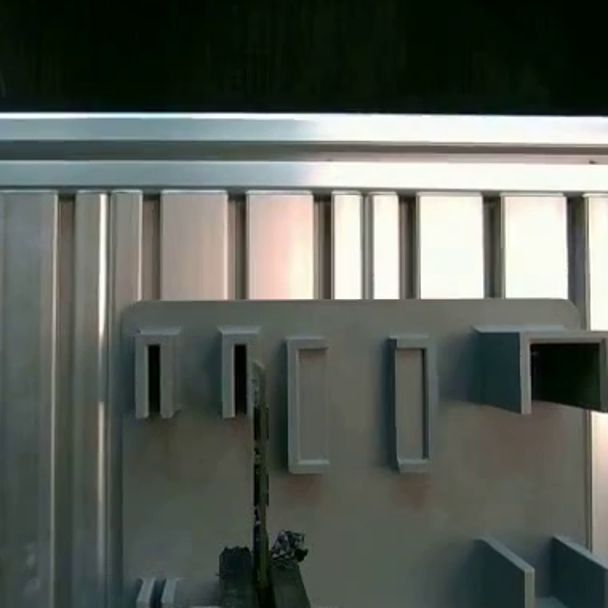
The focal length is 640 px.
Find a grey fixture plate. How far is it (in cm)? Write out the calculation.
Position in the image: (394, 535)
Edge pixels: (122, 460), (586, 457)
Size in pixels = √((586 − 122)² + (460 − 457)²) = 464 px
Real size ≈ 21.1 cm
Depth = focal length × real size ÷ size in pixels = 640 × 21.1 ÷ 464 = 29.1 cm
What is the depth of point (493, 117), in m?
0.296
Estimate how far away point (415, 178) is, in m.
0.295
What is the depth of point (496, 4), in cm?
108.8
